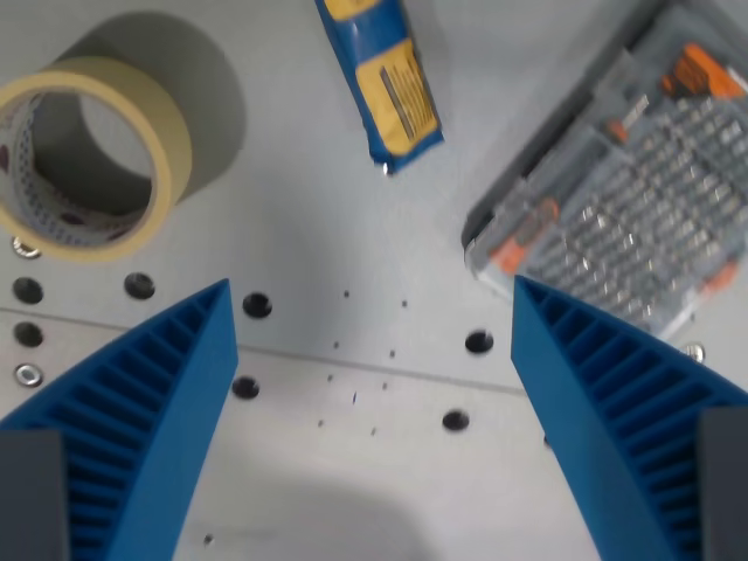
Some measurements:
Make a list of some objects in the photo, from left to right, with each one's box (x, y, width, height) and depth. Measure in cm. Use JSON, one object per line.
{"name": "masking tape roll", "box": [0, 57, 192, 205], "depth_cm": 36.9}
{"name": "blue yellow packet", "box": [316, 0, 127, 174], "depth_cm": 34.0}
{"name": "clear plastic organizer case", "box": [466, 5, 282, 333], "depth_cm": 38.9}

